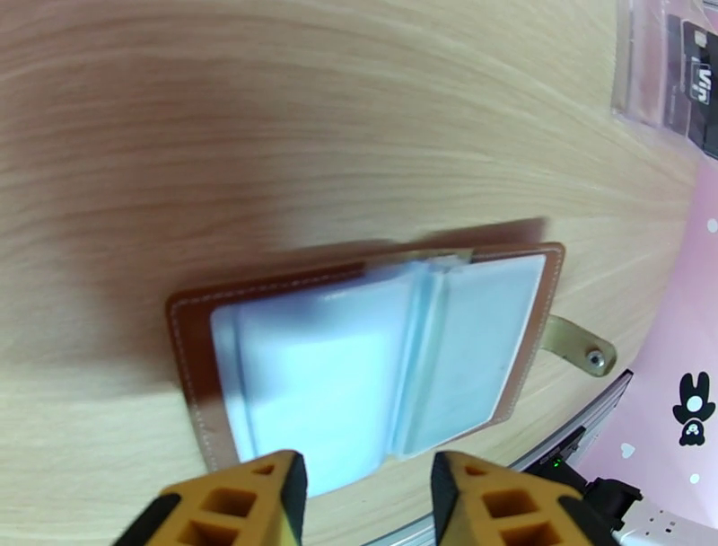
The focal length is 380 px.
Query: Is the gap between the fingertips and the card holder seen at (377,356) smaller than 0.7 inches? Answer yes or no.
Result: no
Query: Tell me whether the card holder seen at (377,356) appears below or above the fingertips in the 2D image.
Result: above
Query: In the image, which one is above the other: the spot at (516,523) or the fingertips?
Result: the fingertips
